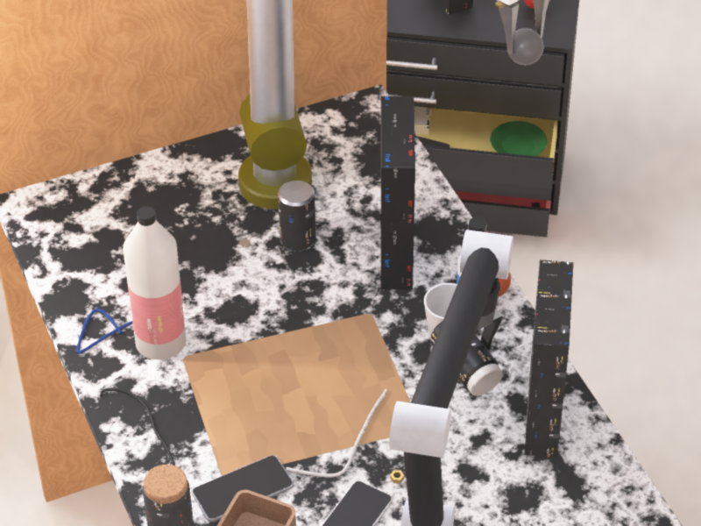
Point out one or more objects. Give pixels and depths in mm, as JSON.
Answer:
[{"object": "bottle", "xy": [154, 287], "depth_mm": 3225}]

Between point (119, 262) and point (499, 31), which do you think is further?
point (499, 31)

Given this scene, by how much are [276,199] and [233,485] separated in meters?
0.650

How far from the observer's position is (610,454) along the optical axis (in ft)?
10.498

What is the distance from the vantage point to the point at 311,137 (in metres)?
3.751

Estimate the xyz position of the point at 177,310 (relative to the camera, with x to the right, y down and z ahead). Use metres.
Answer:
(-0.293, 0.081, 3.295)

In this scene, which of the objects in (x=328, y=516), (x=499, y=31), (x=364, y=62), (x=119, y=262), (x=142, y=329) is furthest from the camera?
(x=499, y=31)

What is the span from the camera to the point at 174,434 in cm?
323.7

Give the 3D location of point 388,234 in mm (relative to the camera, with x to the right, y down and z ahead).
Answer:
(66, -49, 3366)

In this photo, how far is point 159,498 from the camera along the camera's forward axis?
2.980m

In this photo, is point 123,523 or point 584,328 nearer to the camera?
point 123,523

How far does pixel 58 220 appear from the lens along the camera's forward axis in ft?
11.798

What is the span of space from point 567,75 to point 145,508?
6.429 feet

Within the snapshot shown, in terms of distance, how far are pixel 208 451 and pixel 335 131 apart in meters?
0.818

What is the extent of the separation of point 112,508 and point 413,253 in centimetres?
123.1

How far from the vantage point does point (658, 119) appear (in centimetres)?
518.1

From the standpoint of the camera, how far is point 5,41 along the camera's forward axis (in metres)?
3.415

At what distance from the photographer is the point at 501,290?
11.197ft
